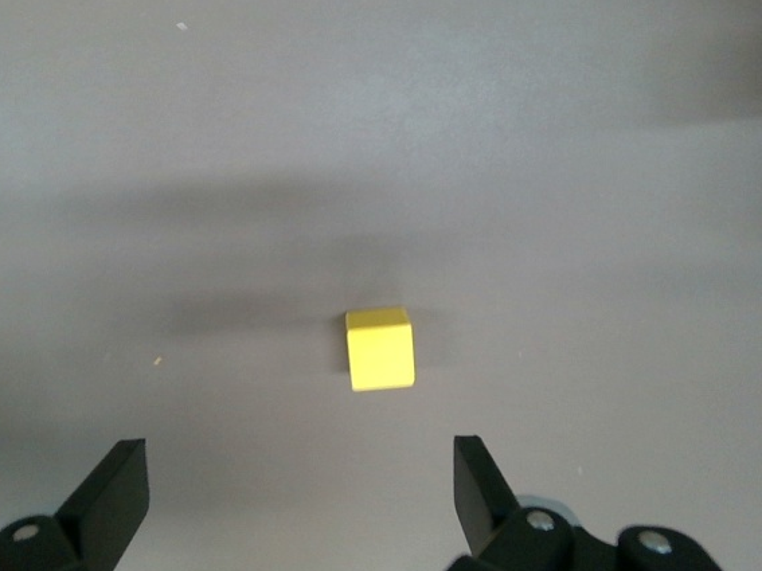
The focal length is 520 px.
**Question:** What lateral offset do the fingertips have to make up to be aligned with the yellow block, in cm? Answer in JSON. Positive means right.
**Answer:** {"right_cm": 4.6}

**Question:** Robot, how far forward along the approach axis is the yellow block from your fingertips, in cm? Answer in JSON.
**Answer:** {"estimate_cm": 23.1}

